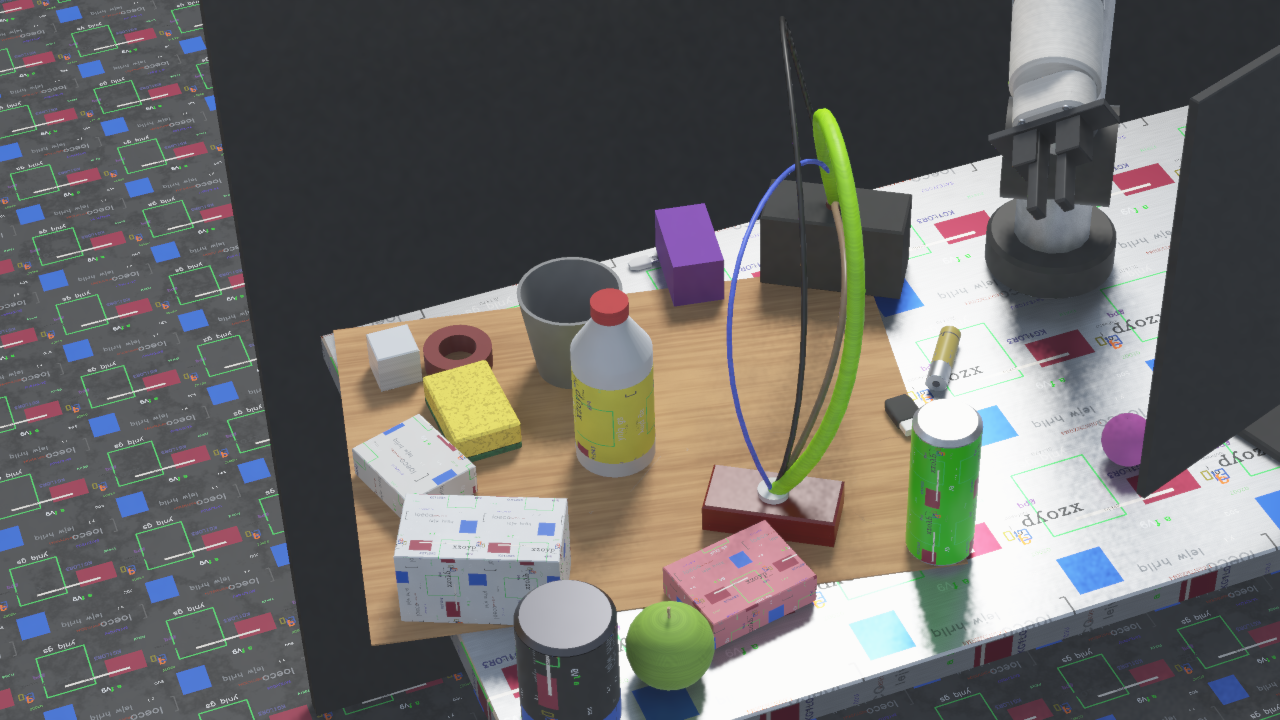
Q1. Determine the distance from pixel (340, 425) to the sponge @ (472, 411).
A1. The estimated distance from the sponge @ (472, 411) to pixel (340, 425) is 0.60 metres.

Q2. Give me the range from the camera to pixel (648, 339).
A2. Measured from the camera, pixel (648, 339) is 2.12 metres away.

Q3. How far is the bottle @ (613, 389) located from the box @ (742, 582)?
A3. The actual distance between the bottle @ (613, 389) and the box @ (742, 582) is close to 0.19 metres.

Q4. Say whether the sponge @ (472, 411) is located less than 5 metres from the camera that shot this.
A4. yes

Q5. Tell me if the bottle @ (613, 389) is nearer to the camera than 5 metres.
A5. yes

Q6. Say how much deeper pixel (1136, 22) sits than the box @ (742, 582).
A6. Relative to the camera, pixel (1136, 22) is deeper than the box @ (742, 582) by 0.78 metres.

